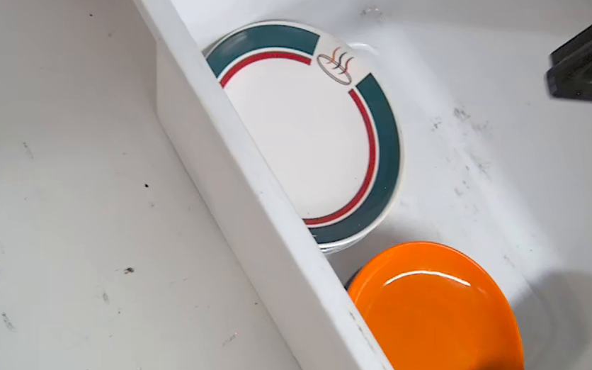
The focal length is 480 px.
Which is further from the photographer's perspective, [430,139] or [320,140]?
[430,139]

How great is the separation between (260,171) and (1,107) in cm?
23.2

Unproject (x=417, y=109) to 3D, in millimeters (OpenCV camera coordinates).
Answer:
(111, -65, 480)

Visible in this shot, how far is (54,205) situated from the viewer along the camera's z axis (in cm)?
32.4

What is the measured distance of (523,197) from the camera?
0.472 metres

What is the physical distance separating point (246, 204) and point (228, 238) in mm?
94

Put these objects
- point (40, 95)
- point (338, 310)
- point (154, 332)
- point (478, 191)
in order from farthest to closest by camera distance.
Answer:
point (478, 191) > point (40, 95) > point (154, 332) > point (338, 310)

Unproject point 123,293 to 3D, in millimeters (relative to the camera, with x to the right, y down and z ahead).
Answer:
(-123, 71, 320)

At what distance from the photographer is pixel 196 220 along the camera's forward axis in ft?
1.186

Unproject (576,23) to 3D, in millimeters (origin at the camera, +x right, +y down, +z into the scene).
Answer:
(202, -109, 389)

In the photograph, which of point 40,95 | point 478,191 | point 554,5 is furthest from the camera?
point 478,191

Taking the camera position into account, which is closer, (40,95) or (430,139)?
(40,95)

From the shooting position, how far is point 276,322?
0.347 metres

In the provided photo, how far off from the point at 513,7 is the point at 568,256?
0.693ft

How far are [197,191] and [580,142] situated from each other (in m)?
0.310

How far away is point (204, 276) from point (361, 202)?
136mm

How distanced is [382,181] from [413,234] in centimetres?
6.0

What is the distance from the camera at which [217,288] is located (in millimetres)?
348

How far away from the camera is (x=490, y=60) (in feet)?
1.463

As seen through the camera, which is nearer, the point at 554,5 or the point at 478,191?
the point at 554,5

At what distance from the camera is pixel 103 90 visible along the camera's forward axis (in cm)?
37.0

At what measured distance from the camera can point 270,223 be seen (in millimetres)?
226

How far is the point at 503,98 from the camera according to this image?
452mm
